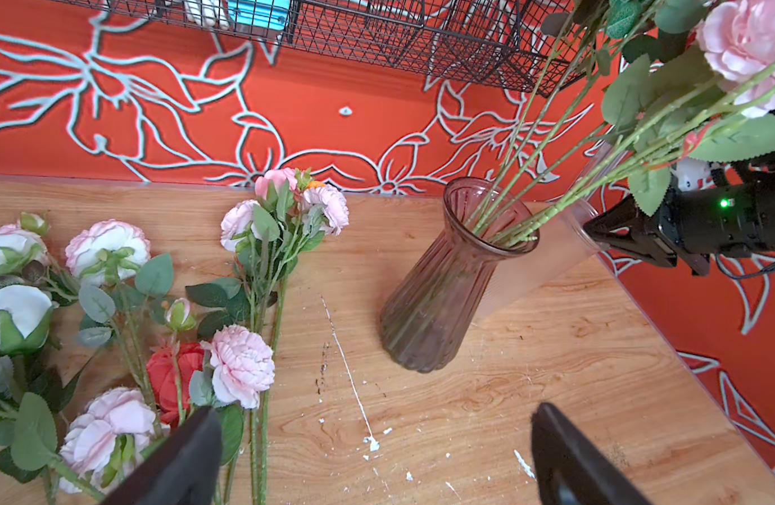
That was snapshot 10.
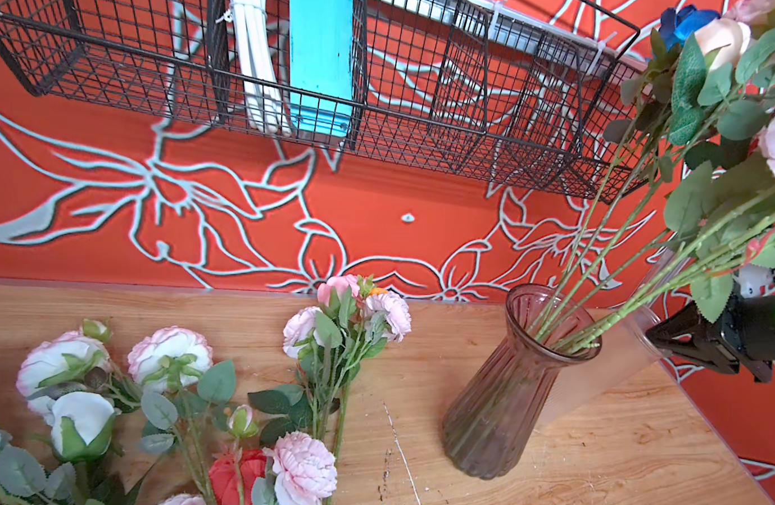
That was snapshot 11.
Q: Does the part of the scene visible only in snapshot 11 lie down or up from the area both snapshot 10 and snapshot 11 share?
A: up
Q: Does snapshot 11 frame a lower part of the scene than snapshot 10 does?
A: no
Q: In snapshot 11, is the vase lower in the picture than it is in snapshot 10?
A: yes
